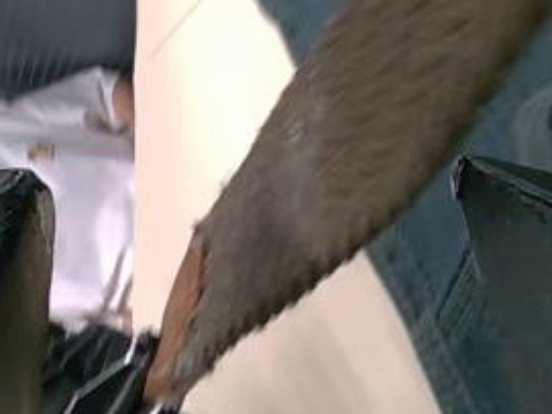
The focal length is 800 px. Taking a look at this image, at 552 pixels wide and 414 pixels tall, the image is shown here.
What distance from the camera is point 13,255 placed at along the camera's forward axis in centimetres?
7.3

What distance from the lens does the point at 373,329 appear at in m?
0.297

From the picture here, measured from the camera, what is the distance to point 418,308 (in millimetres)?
258

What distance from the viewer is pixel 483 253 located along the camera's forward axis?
0.331ft

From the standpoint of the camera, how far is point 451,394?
242 millimetres

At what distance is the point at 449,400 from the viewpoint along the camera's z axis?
243mm

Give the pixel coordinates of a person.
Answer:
(90, 204)

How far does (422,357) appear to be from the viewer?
257 millimetres
